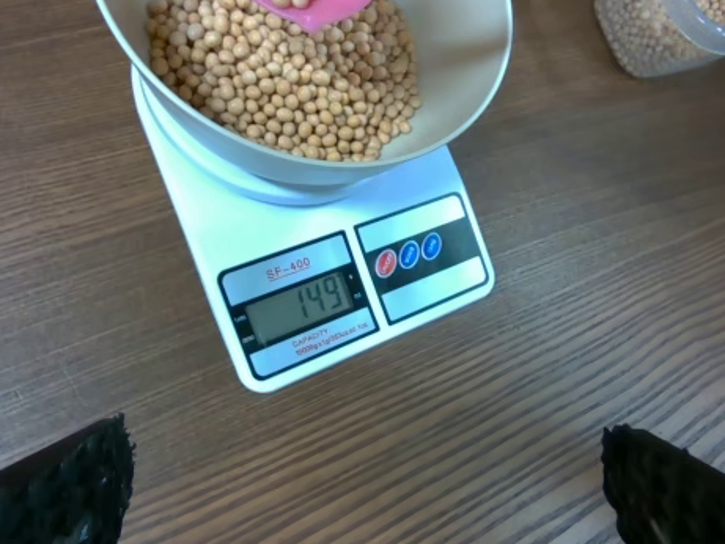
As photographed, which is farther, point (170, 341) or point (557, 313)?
point (557, 313)

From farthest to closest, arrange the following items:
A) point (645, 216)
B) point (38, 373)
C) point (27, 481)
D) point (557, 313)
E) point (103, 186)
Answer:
point (645, 216)
point (557, 313)
point (103, 186)
point (38, 373)
point (27, 481)

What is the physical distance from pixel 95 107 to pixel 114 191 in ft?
0.150

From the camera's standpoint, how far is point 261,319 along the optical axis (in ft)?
0.815

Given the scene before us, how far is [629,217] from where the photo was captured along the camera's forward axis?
35.2cm

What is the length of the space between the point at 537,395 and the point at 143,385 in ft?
0.714

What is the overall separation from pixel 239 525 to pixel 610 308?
0.258m

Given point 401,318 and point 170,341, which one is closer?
point 170,341

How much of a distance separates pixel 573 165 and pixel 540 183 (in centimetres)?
3.2

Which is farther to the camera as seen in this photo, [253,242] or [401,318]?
[401,318]

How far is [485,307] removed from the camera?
1.001 feet

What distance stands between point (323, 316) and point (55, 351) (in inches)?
4.87

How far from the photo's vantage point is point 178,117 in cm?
18.8

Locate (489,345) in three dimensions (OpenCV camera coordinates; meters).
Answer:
(0.076, 0.043, 0.301)

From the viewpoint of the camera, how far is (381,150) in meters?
0.254

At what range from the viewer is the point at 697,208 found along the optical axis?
373mm

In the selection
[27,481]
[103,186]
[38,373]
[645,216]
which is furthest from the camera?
[645,216]

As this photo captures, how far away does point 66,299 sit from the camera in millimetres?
243

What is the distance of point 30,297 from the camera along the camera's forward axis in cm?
23.9

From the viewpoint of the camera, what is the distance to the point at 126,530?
232 mm

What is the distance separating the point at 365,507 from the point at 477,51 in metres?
0.231

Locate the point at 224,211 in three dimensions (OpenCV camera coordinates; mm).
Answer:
(-66, -29, 249)

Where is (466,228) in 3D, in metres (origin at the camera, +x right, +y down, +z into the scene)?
(0.059, -0.025, 0.289)
